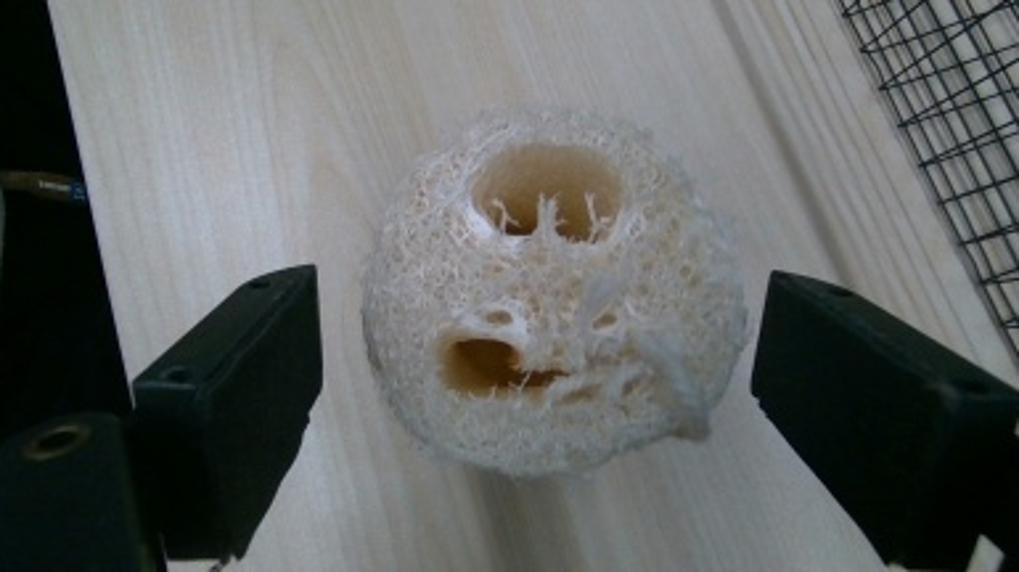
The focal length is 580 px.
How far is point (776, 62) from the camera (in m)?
0.184
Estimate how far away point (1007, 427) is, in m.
0.062
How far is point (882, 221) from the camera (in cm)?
17.4
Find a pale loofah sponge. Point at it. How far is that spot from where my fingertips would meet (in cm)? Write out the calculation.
Where the fingertips would meet: at (526, 287), depth ≈ 11.2 cm
Pale loofah sponge: at (557, 313), depth ≈ 8.9 cm
Ahead = object depth - fingertip depth = 8.9 - 11.2 = -2.3 cm
Right of the fingertips ≈ 0.3 cm
Down from the fingertips ≈ 0.3 cm
Total distance = sqrt(ahead^2 + right^2 + down^2) = sqrt((-2.3)^2 + 0.3^2 + 0.3^2) = 2.3 cm
